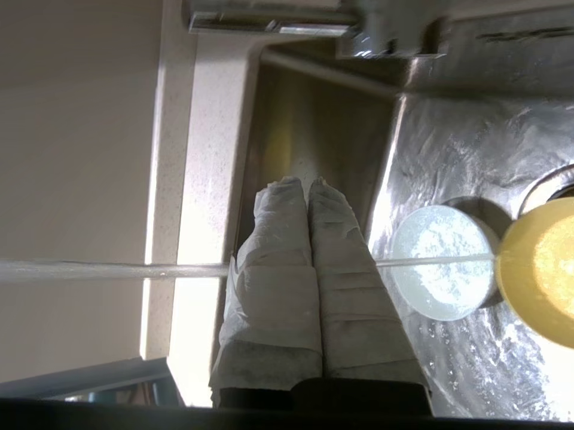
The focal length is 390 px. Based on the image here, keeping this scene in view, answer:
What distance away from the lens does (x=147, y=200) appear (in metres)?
0.615

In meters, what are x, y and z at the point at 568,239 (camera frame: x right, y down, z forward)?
(0.243, 0.021, 0.341)

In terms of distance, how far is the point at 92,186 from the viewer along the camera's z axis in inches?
22.35

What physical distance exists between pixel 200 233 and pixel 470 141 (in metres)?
0.362

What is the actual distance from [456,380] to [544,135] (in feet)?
0.904

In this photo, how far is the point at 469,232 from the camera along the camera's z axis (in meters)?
0.394

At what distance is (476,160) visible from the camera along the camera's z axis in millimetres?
414

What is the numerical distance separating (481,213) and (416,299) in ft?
0.383

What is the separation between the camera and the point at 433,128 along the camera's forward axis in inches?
18.16

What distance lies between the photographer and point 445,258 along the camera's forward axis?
423 mm

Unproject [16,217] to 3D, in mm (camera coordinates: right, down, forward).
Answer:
(-391, 4, 529)

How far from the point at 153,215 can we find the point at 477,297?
0.475 m

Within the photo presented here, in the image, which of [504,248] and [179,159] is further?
[179,159]

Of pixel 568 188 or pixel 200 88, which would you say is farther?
pixel 200 88

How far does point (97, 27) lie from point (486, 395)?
0.662 m

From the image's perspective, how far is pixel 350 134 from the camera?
500mm

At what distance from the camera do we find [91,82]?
20.87 inches

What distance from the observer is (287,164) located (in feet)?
1.579

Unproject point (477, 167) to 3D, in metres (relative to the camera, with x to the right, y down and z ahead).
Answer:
(0.200, -0.050, 0.413)

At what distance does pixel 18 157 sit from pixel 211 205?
28.0cm
